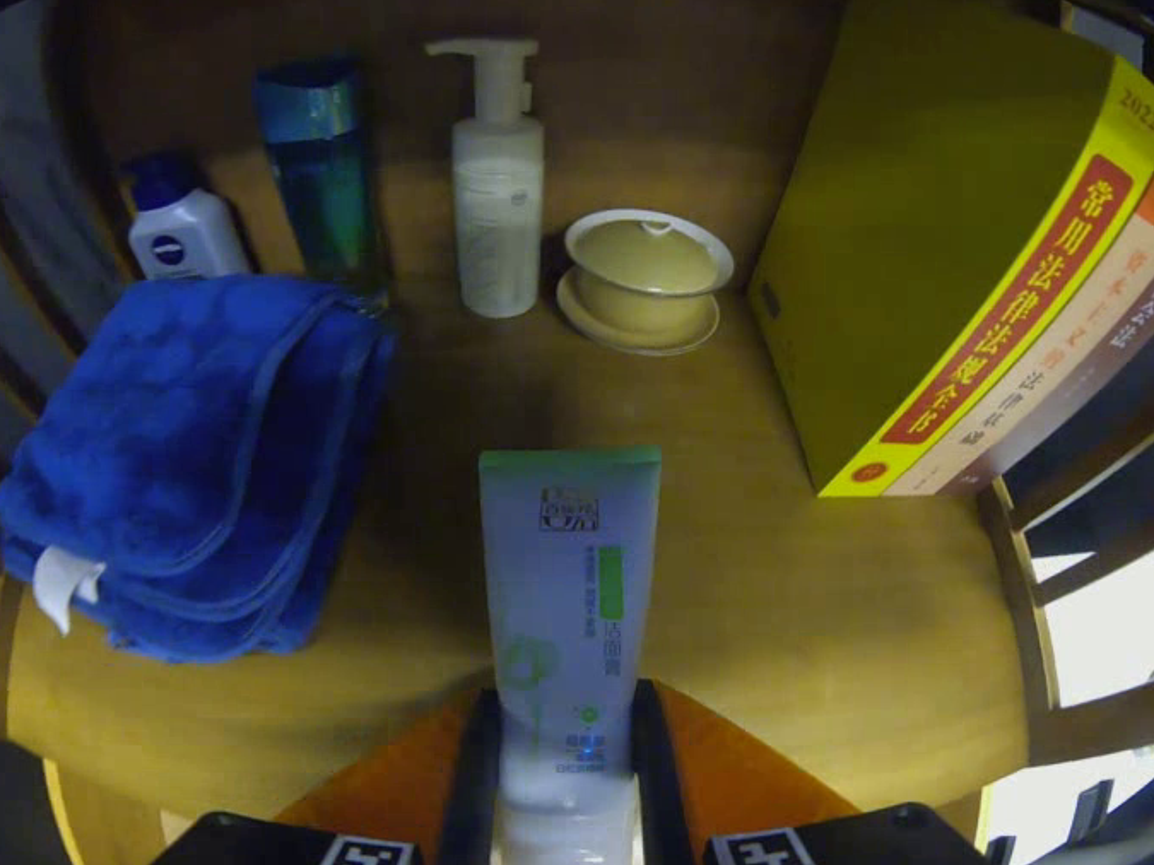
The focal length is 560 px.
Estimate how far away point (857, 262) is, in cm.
19.5
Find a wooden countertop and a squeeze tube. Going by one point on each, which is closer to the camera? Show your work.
Wooden countertop: pixel (826, 595), depth ≈ 21.7 cm
Squeeze tube: pixel (568, 614), depth ≈ 12.3 cm
Depths: 12.3 < 21.7
Answer: squeeze tube
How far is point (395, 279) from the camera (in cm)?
31.2
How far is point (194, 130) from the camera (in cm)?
18.9
